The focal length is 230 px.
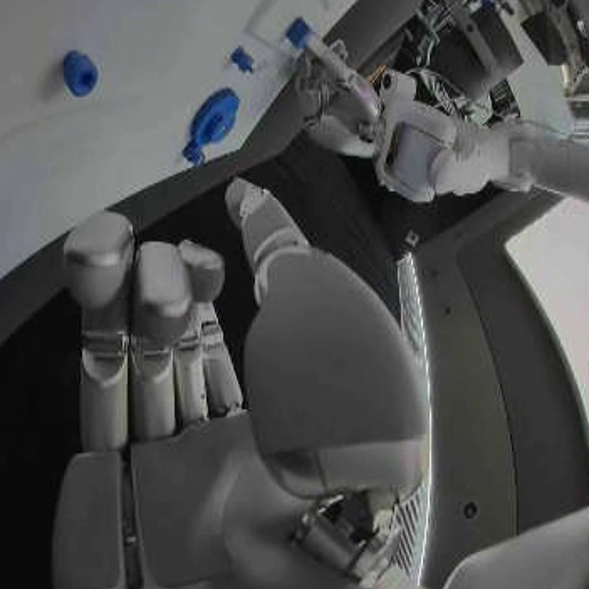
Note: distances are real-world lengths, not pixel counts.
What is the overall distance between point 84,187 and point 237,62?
152 millimetres

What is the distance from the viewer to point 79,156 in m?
0.089

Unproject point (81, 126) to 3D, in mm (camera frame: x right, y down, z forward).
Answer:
(-117, -78, 75)

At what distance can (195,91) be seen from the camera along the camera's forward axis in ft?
0.485

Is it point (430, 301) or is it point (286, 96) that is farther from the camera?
point (430, 301)

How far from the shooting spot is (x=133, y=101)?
0.326 ft

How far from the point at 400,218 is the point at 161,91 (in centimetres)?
279.4

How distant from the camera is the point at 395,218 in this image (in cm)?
250.8

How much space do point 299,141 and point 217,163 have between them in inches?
61.70

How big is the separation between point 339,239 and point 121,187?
1683 mm

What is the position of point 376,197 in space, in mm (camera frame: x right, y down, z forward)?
(970, -872, 2468)

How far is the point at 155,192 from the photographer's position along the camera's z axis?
0.249 metres

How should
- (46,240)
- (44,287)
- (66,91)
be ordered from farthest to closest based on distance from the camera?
1. (44,287)
2. (46,240)
3. (66,91)

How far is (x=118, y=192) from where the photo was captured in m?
0.159

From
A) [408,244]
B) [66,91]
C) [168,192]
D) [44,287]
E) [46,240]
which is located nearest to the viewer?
[66,91]

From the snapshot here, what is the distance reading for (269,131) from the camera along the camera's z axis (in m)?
0.456

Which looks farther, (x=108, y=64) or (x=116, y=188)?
(x=116, y=188)

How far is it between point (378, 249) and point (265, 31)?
7.876 feet

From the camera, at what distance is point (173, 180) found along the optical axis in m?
0.269

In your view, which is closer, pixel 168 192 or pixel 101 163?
pixel 101 163

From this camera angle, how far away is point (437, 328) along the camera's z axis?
1.880 metres

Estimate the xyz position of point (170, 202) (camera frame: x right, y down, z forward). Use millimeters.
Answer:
(-197, -121, 315)

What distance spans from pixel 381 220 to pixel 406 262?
49.5cm
